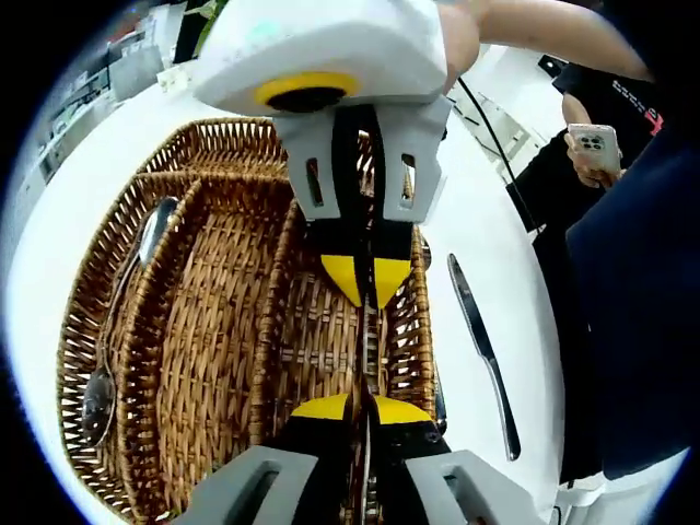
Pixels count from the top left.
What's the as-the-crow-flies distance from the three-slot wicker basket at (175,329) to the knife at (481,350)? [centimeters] 24.9 centimeters
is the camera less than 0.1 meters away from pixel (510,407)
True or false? false
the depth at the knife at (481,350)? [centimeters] 18.6 centimeters
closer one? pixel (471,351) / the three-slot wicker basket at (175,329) the three-slot wicker basket at (175,329)
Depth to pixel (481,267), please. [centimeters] 23.4 centimeters
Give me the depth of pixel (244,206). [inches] 6.3 inches
